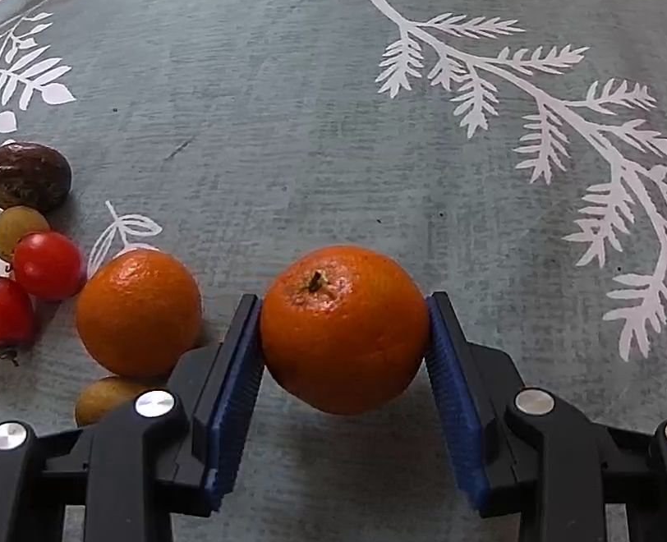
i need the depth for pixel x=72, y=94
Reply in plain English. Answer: Somewhere near 26.2 cm.
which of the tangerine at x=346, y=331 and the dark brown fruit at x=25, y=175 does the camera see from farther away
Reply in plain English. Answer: It's the dark brown fruit.
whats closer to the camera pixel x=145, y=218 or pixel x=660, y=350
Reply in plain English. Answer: Pixel x=660, y=350.
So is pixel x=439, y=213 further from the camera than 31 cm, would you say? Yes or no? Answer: No
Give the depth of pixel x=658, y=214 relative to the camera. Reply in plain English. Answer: The depth is 14.4 cm.
